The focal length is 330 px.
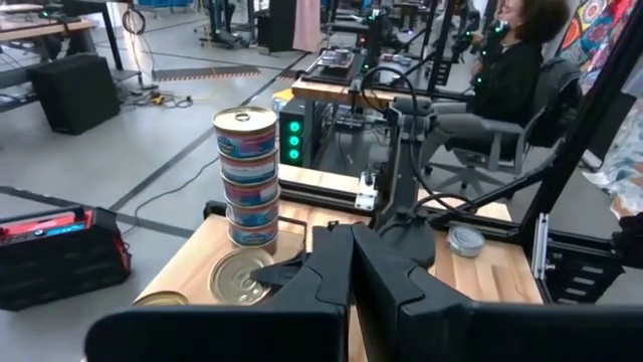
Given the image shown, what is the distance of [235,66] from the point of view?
4.794m

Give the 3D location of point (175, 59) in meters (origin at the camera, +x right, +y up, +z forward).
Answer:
(-2.240, 1.876, 4.887)

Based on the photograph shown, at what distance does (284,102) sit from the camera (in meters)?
2.771

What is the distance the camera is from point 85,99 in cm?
282.3

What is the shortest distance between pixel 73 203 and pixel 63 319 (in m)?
0.942

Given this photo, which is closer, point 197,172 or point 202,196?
point 202,196

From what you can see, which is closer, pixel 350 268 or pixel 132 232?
pixel 350 268

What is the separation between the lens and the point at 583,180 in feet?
9.452

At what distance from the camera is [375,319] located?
0.075 meters

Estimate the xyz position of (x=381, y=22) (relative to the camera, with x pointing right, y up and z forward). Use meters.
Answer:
(0.324, 0.903, 1.813)

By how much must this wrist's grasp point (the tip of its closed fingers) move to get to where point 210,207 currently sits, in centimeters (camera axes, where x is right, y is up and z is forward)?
(-23.8, -2.9, 54.6)

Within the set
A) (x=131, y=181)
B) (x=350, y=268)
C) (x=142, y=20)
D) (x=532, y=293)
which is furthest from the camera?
(x=142, y=20)

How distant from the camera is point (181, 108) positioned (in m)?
3.482

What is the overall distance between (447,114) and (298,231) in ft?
6.032

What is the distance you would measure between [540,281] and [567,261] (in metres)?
0.150

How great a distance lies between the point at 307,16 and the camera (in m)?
4.512

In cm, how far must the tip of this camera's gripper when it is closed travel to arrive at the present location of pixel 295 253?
48.2

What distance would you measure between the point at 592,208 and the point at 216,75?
435.2 centimetres

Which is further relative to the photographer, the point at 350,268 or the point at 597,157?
the point at 597,157

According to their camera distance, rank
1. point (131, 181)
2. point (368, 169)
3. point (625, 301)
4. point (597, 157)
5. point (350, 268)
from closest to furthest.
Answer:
point (350, 268)
point (368, 169)
point (625, 301)
point (131, 181)
point (597, 157)

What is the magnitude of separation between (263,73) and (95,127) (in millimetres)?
2281

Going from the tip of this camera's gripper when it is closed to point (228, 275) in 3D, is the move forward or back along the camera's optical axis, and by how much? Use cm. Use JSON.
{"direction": "forward", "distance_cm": 35.3}

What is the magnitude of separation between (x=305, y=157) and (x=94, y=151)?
177.2cm

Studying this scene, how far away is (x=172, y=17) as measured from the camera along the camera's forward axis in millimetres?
6065

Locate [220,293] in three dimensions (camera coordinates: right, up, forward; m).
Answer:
(-0.141, -0.149, 0.443)

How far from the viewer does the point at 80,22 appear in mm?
2921

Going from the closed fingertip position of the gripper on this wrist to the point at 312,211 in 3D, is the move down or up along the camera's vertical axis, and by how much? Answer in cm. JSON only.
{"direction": "down", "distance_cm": 5.8}
